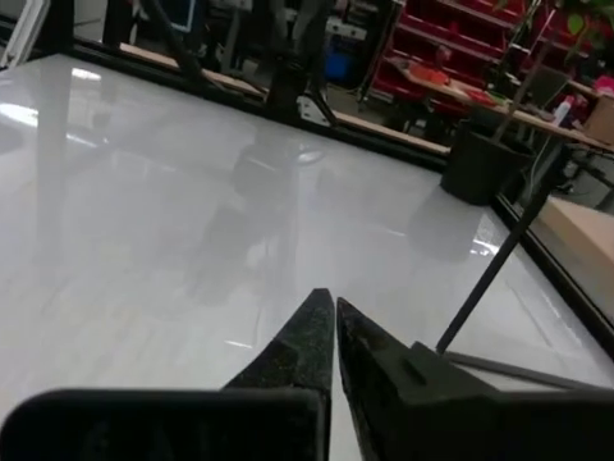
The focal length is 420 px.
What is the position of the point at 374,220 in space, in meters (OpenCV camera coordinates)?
(0.078, -0.011, 0.491)

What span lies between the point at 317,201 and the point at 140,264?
0.235 meters

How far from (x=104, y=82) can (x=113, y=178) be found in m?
0.271

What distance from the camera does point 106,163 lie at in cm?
40.3

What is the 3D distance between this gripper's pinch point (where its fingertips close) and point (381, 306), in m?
0.265

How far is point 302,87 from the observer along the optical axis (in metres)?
0.671

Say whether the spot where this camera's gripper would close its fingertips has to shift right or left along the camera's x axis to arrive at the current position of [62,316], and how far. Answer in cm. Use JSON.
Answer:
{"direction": "left", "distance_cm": 15.5}

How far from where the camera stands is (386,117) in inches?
121.84

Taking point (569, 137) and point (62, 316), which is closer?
point (62, 316)

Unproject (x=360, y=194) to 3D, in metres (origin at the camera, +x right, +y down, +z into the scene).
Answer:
(0.068, -0.047, 0.546)

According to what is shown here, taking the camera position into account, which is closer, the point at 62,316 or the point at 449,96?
the point at 62,316

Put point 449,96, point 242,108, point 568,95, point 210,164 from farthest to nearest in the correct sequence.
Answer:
point 568,95
point 449,96
point 242,108
point 210,164

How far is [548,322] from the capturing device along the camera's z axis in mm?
434

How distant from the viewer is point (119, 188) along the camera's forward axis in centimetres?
37.5

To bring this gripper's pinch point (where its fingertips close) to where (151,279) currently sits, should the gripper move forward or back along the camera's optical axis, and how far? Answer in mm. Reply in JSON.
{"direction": "forward", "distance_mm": 187}

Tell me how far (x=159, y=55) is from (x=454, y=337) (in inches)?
25.96

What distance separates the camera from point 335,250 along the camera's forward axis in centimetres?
41.4

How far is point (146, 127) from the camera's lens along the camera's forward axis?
50.2 cm

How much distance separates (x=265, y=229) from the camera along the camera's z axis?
39.9cm

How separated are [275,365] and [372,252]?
1.225 ft

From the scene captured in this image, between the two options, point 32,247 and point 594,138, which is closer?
point 32,247

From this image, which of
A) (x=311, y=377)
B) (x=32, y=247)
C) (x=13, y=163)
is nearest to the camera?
(x=311, y=377)

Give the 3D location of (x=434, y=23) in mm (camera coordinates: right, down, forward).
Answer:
(1012, -1650, 3364)

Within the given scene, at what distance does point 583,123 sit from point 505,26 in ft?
3.042

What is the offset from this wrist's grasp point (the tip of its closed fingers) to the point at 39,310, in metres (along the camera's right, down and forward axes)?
(-0.168, 0.029, 0.134)

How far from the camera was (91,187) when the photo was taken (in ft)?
1.187

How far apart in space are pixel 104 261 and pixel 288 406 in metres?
0.297
